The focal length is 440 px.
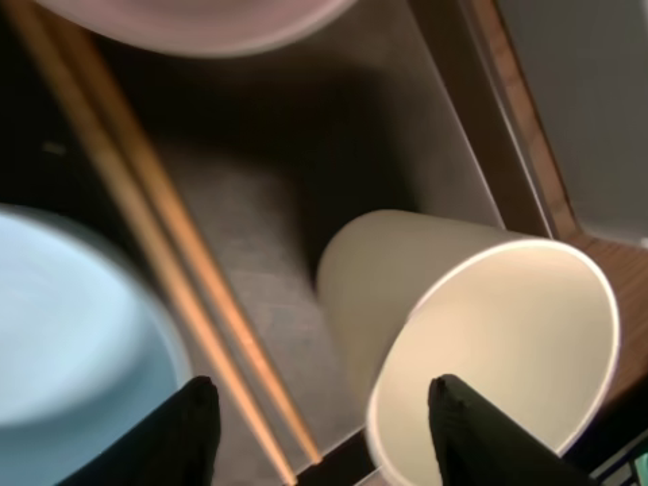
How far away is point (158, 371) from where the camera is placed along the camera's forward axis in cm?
17.0

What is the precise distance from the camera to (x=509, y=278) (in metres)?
0.145

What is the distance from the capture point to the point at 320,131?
0.166 meters

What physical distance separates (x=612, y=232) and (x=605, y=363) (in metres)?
0.090

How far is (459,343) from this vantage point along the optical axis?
165 mm

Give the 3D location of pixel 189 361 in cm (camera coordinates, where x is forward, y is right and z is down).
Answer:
(17.5, -5.4, 4.7)

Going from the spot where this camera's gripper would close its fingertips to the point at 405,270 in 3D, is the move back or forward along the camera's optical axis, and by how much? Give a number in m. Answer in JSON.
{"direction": "forward", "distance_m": 0.018}

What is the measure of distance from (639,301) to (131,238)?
0.849 ft

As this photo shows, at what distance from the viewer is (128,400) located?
16.9 centimetres

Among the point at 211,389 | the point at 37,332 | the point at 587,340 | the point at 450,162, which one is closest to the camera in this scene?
the point at 211,389

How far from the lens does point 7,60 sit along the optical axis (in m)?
0.132

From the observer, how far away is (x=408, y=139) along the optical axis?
17.7cm

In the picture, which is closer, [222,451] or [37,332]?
[37,332]

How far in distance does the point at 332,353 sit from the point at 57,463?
116 millimetres

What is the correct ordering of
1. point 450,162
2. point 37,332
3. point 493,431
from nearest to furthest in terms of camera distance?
1. point 493,431
2. point 37,332
3. point 450,162

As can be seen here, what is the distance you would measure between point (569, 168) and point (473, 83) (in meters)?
0.059

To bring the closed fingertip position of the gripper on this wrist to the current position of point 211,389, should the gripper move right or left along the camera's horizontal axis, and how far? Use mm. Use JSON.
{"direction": "left", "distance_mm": 22}

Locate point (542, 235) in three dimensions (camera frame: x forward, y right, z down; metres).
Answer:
(0.201, 0.100, -0.003)

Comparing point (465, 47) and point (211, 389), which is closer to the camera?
point (211, 389)

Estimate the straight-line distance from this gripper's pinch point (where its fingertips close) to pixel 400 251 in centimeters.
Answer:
4.9

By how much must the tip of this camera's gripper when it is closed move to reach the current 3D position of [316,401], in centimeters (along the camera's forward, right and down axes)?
(10.5, -0.2, 3.8)

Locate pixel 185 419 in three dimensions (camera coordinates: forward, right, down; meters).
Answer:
(0.077, -0.024, 0.031)

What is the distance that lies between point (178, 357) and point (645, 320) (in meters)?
0.250

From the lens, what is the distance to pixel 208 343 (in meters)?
0.175

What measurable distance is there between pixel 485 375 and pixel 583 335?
3.7cm

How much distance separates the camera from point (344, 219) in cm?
17.9

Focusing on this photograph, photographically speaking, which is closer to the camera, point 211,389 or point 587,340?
point 211,389
